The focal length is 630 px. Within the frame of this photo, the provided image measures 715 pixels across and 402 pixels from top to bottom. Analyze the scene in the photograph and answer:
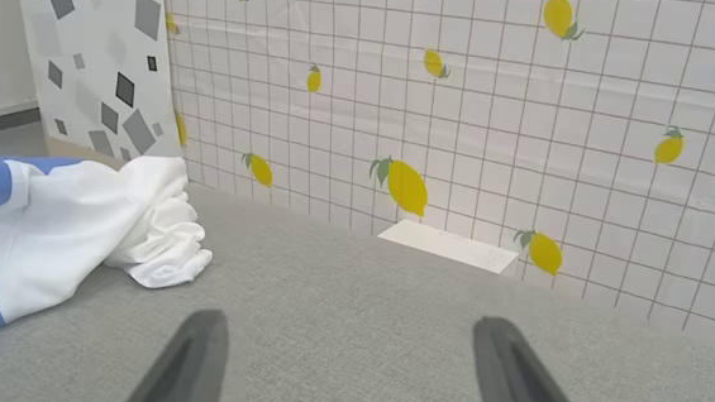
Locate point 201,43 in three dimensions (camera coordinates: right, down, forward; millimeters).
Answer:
(-304, -306, 1255)

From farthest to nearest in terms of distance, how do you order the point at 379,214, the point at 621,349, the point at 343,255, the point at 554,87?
1. the point at 379,214
2. the point at 554,87
3. the point at 343,255
4. the point at 621,349

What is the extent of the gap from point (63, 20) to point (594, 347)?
1.43 m

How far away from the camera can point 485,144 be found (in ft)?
3.27

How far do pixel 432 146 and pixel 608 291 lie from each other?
1.164 ft

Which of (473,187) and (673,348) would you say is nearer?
(673,348)

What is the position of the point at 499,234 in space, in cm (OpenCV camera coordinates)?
(23.1, 5.7, 103.0)

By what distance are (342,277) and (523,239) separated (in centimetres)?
60.2

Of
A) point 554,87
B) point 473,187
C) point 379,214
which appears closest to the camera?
point 554,87

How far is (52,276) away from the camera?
40.9 cm

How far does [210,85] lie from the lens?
4.182 feet

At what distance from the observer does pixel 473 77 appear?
98.1 centimetres

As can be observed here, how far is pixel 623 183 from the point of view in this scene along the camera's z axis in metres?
0.90

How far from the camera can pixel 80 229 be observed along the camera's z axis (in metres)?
0.43

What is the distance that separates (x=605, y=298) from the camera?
0.96 metres

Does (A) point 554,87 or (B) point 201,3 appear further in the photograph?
(B) point 201,3

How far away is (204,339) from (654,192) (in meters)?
0.89

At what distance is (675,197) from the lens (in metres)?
0.87

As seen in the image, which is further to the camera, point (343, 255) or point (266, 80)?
point (266, 80)

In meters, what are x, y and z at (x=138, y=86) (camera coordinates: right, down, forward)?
(-0.479, -0.249, 1.388)

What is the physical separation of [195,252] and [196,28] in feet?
2.91

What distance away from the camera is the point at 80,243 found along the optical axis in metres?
0.42

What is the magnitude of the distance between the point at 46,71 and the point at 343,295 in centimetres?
139.6
